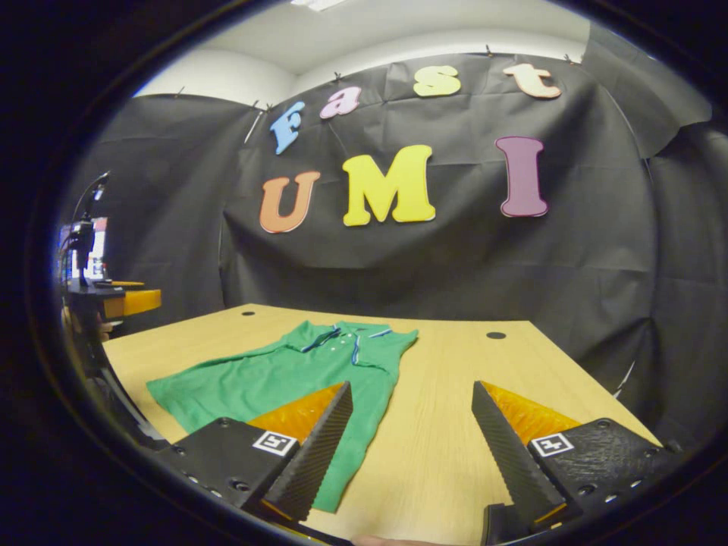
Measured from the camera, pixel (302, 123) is 0.994 meters away.
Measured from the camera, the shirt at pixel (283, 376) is 0.413 meters away.
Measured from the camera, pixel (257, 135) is 1.130 meters away.
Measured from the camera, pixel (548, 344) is 0.428 meters away.
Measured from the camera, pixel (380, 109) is 0.798 meters away.
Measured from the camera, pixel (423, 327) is 0.670 meters away.
